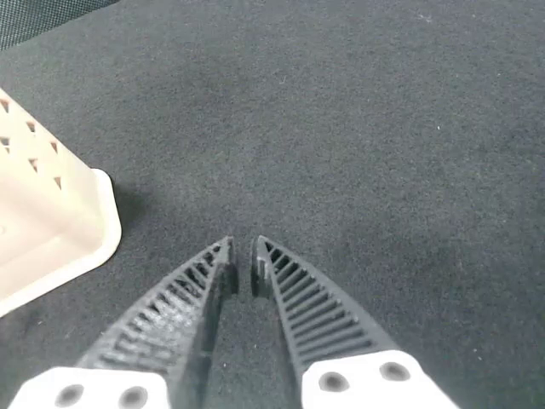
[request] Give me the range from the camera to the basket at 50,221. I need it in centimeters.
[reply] 17.9
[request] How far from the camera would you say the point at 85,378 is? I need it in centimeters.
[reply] 7.4
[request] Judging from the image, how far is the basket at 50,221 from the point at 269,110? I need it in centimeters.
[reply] 13.0
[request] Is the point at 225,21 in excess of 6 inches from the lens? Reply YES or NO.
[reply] YES
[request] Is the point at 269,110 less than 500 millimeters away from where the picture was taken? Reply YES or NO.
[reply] YES
